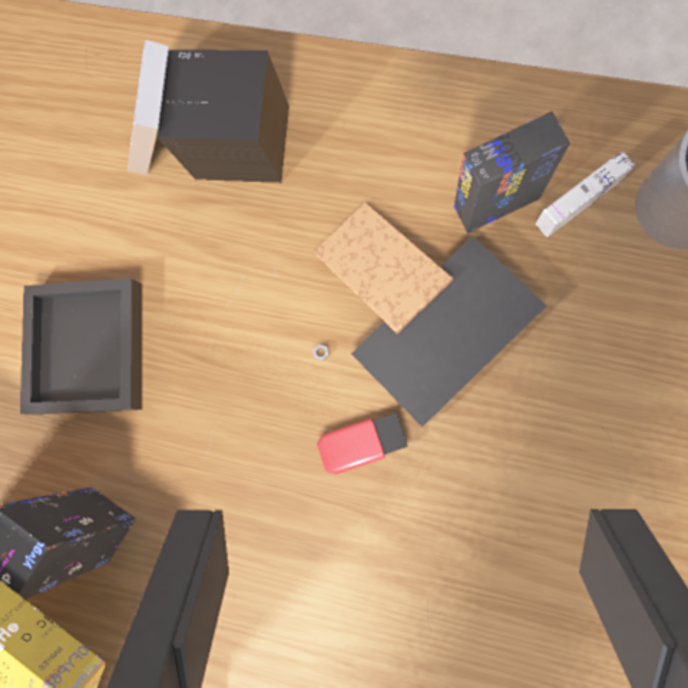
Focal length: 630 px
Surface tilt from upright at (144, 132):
0 degrees
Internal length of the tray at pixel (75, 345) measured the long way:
8 centimeters
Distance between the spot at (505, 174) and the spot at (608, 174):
10 centimeters
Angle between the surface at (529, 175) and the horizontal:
90 degrees
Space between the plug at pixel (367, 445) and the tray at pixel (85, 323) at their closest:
13 centimeters
